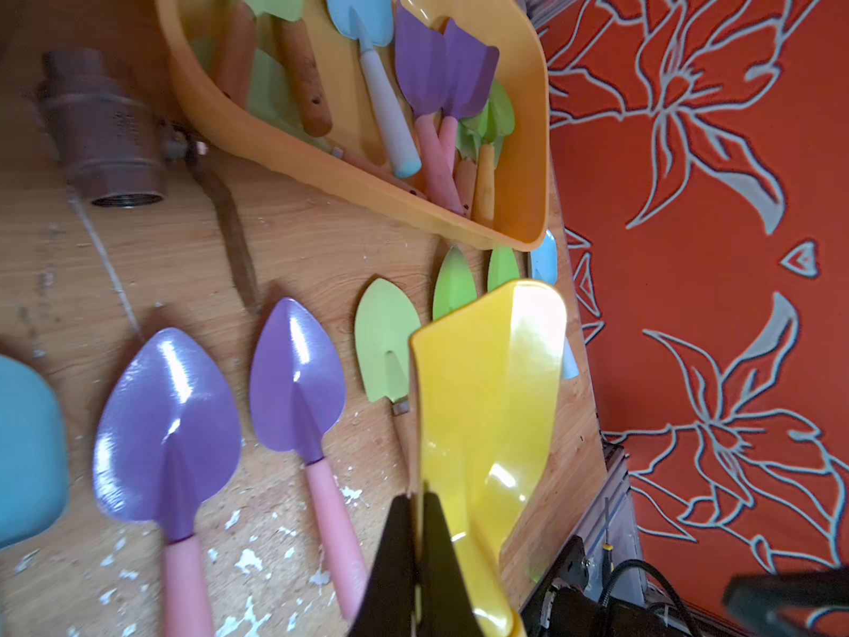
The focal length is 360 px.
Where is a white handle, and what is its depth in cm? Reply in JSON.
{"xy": [398, 140], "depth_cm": 30.2}
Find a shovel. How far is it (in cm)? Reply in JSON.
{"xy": [167, 445], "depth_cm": 20.8}
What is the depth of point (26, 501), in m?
0.166
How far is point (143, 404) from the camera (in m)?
0.198
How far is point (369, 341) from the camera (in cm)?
30.8
